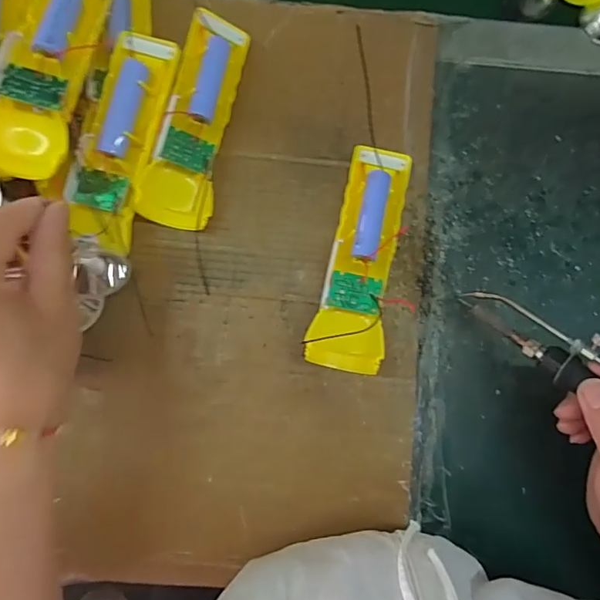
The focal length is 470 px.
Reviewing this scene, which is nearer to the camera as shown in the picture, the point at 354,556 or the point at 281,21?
the point at 354,556

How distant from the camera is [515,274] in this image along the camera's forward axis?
340mm

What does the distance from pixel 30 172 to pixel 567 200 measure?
0.37 metres

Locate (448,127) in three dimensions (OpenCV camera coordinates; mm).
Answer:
(115, -134, 352)

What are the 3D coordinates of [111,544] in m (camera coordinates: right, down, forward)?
(-0.118, 0.153, 0.308)

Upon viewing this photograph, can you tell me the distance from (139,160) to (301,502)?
255 mm

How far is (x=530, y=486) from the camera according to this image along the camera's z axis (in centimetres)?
32.4

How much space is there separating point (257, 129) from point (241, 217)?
0.230 ft

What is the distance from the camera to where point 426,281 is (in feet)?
1.12

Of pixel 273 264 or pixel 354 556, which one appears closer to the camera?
pixel 354 556

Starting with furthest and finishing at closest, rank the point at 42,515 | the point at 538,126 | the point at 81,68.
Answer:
the point at 538,126 → the point at 81,68 → the point at 42,515

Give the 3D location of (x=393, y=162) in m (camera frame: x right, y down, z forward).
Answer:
(0.069, -0.101, 0.336)

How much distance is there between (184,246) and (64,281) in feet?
0.36

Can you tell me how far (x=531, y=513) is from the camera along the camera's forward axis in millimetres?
323

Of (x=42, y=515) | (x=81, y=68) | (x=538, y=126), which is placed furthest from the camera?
(x=538, y=126)

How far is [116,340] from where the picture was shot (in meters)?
0.34

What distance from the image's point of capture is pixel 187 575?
30.7 cm

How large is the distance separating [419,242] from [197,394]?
0.19 m

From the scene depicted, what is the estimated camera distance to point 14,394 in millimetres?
224

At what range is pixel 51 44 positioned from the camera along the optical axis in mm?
291

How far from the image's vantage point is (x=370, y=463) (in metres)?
0.32

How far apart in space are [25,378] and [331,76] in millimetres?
290

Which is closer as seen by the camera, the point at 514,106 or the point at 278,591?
the point at 278,591
